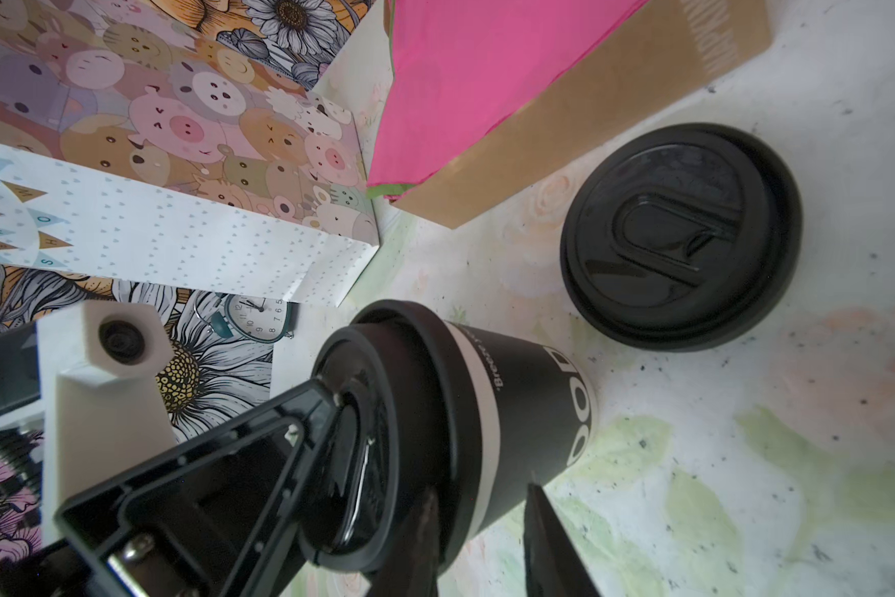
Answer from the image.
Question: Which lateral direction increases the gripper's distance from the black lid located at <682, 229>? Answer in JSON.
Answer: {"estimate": "left"}

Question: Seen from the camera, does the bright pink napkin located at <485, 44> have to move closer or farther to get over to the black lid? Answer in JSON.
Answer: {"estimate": "closer"}

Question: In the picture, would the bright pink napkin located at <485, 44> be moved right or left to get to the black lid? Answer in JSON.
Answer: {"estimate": "right"}

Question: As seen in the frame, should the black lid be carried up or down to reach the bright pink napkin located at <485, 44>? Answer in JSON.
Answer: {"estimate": "up"}

